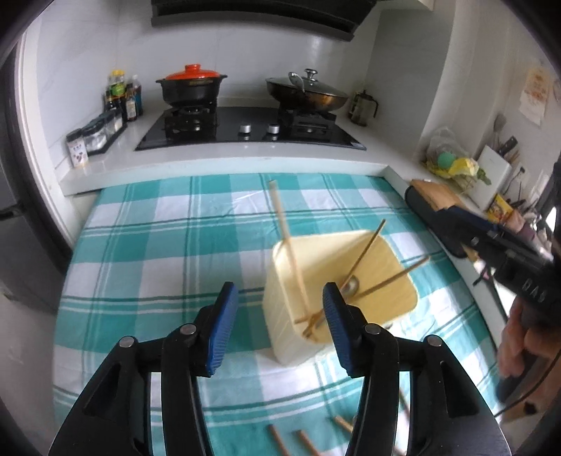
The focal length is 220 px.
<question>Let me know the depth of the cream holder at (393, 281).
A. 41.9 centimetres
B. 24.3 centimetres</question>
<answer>B</answer>
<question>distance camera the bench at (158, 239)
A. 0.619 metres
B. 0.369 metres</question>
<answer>B</answer>
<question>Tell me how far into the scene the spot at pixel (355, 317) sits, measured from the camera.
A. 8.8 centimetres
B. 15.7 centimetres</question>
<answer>A</answer>
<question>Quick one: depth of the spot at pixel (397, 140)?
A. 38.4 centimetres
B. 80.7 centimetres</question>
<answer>B</answer>
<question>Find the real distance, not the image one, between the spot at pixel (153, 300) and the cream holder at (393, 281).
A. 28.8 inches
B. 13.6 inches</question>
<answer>B</answer>
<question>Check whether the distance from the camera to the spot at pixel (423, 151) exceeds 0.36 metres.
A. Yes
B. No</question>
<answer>A</answer>
